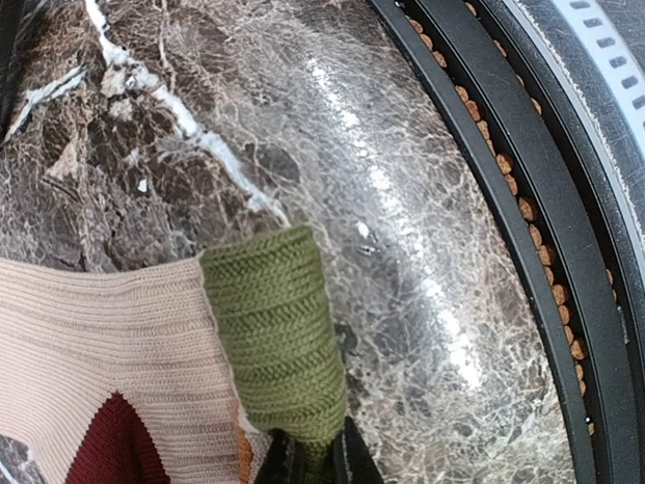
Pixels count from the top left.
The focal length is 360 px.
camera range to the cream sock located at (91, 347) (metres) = 0.09
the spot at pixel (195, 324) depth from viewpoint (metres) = 0.09
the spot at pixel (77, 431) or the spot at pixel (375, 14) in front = spot at pixel (77, 431)
